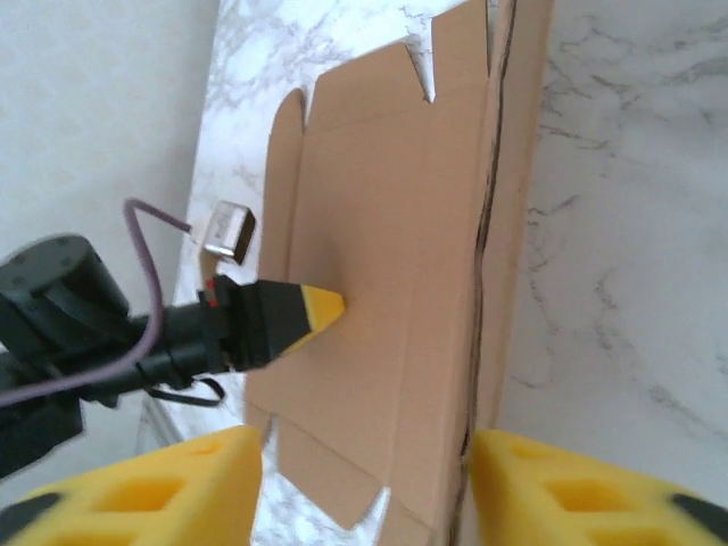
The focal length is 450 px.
point (123,254) distance from lens: 0.670 meters.
point (120,370) observed depth: 0.297 meters.
distance camera to point (247,437): 0.084 meters.
distance camera to point (476,101): 0.277 meters.
